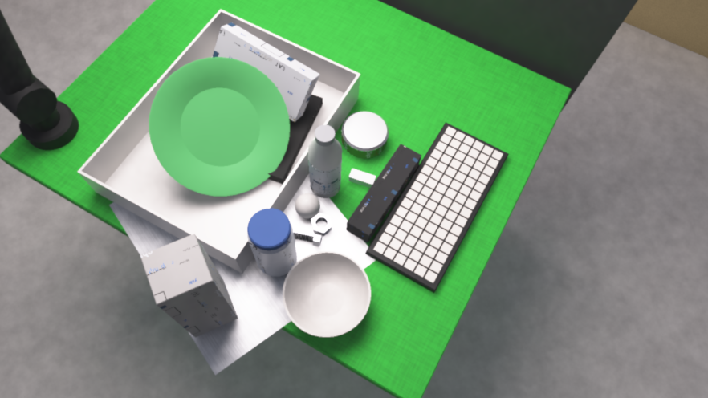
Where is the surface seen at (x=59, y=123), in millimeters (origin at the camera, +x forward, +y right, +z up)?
(942, -517, 133)

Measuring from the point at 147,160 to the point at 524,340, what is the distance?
115.9 centimetres

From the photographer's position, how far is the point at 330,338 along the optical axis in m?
0.839

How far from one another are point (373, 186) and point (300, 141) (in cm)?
15.9

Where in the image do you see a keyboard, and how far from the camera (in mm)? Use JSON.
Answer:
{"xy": [437, 207], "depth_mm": 924}

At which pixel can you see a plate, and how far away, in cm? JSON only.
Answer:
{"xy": [219, 126], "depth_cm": 89.6}

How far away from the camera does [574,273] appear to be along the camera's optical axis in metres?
1.654

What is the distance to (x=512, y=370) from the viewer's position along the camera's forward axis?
59.95 inches

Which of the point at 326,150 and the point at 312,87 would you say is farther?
the point at 312,87

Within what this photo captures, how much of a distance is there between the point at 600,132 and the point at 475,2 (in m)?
1.057

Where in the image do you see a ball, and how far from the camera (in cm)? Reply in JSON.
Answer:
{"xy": [307, 205], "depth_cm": 88.8}

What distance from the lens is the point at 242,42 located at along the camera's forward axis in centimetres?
91.2

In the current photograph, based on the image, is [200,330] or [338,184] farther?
[338,184]

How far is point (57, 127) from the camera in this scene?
937mm

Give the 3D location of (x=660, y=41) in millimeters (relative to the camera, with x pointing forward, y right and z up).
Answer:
(2070, 1181, 608)

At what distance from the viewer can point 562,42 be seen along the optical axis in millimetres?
1013

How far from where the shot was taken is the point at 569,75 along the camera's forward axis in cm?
106.6

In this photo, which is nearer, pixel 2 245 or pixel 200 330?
pixel 200 330

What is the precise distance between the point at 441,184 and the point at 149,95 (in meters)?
0.530

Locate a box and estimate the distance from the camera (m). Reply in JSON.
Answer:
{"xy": [271, 65], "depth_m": 0.915}

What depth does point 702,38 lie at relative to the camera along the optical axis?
198.9 cm
